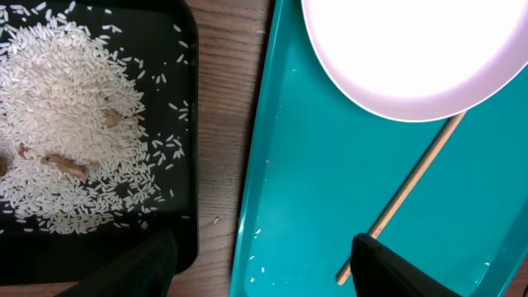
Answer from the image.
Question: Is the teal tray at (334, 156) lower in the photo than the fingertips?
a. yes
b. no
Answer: b

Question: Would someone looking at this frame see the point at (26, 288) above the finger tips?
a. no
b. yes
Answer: a

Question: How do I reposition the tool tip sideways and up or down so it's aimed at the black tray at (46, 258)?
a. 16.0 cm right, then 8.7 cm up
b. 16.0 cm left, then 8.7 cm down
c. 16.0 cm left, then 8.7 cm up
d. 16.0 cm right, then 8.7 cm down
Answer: b

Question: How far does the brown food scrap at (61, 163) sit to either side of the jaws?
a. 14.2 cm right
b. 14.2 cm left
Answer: b

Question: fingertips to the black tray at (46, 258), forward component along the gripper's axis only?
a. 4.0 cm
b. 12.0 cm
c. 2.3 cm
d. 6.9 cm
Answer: d

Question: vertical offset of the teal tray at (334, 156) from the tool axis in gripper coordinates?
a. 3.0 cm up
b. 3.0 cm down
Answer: b

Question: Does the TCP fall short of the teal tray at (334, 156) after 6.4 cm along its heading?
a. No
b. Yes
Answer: b

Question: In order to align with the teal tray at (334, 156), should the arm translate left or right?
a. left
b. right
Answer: b

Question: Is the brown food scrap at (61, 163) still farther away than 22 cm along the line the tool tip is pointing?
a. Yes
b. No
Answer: b

